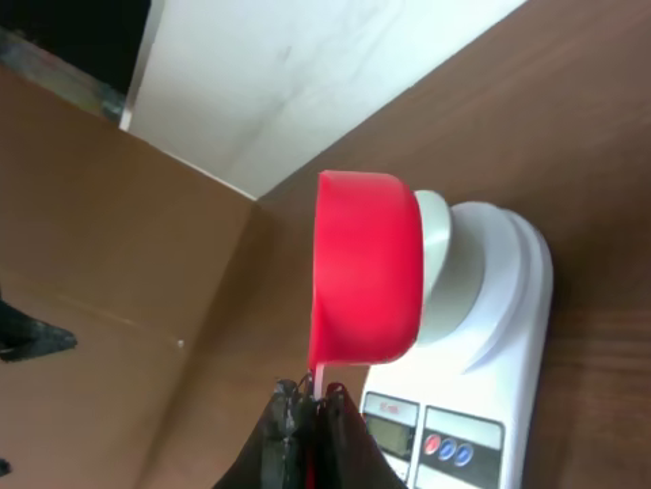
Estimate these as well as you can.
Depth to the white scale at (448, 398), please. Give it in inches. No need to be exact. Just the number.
12
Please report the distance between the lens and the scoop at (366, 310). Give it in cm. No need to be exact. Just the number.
10
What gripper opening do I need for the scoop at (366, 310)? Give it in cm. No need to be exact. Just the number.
3
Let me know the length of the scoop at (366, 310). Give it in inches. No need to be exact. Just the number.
2
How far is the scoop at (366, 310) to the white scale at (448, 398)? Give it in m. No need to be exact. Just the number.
0.23
